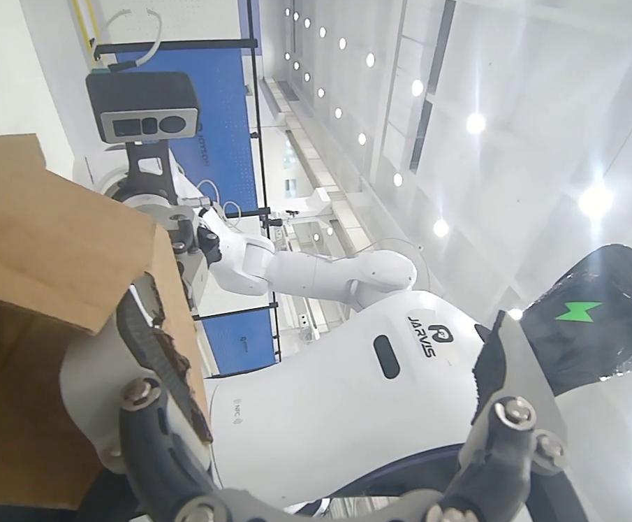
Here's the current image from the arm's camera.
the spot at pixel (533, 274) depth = 418.8 centimeters
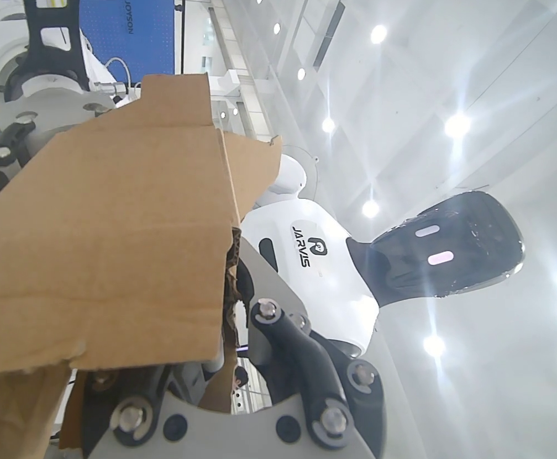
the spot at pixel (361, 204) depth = 494.0 centimeters
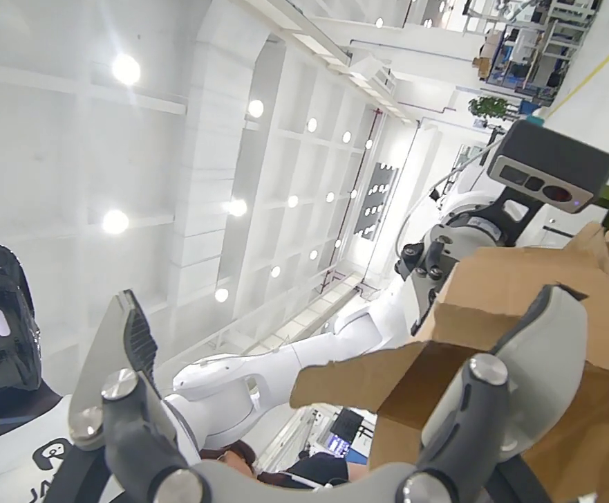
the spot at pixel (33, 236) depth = 322.6 centimeters
